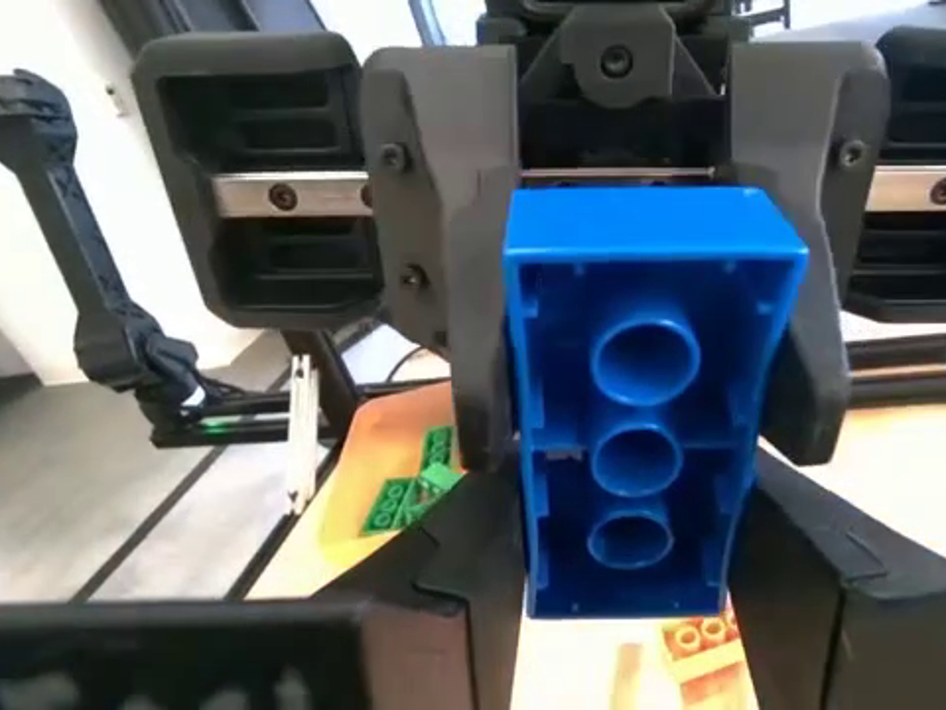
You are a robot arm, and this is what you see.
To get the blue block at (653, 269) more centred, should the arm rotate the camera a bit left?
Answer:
no
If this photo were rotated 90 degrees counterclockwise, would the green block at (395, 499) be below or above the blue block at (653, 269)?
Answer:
below
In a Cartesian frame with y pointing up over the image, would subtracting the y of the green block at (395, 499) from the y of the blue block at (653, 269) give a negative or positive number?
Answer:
positive
